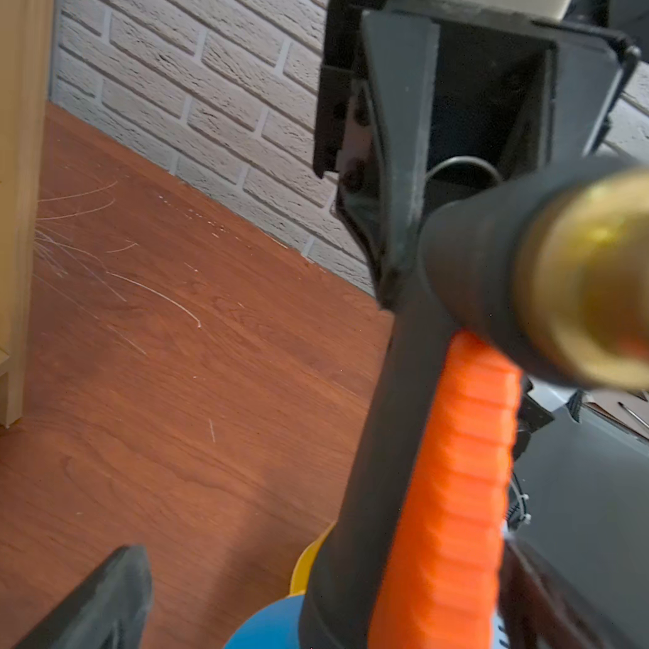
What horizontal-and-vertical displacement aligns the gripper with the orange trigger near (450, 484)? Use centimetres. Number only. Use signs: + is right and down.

[2.2, -3.0]

